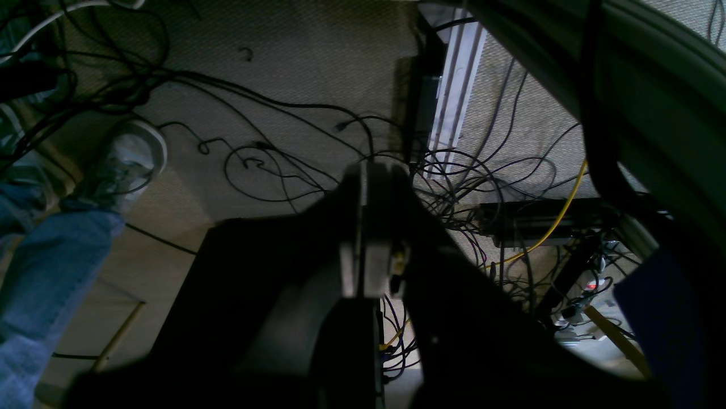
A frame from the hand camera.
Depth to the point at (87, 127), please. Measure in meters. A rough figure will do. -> about 0.71 m
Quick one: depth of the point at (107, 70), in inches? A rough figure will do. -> about 25 in
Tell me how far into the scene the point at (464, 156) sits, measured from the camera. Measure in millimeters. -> about 788 mm
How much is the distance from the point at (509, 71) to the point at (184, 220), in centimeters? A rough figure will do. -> about 96 cm
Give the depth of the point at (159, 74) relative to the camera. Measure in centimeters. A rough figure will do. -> about 64 cm
